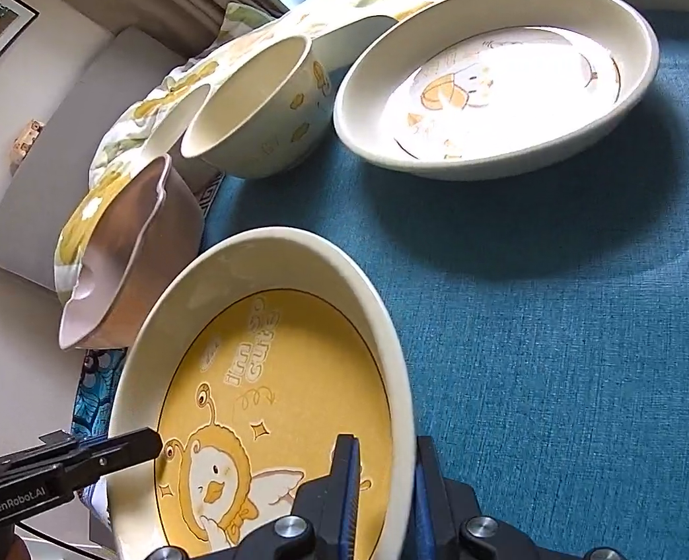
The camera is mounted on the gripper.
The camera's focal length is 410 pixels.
[request] Out of the spot at (391, 35) and the blue cloth located at (612, 358), which one is the farther away? Answer in a sentence.
[reply] The spot at (391, 35) is farther.
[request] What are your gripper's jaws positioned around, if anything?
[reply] The rim of the yellow duck dish
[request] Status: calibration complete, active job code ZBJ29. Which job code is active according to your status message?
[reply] The active job code is ZBJ29.
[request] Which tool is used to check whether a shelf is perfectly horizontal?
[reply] A spirit level
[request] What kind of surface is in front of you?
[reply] A surface covered in teal-blue cloth
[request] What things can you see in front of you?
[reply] Two oval dishes, a bowl, a pinkish container, patterned fabric
[request] What's the depth to the spot at (45, 325), in centimetres? Tell me briefly.
[reply] 107.2 centimetres.
